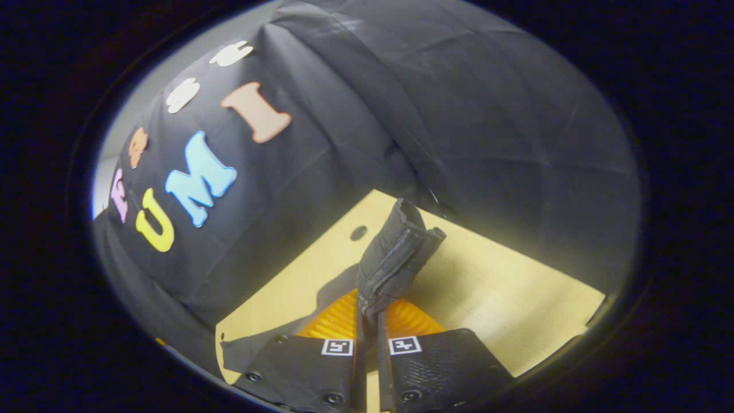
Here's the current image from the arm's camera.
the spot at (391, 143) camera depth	0.689m
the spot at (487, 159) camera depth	0.402m
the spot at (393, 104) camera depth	0.481m
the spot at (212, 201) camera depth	0.567m
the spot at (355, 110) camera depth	0.599m
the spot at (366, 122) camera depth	0.632m
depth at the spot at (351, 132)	0.637m
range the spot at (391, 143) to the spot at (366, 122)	0.139m
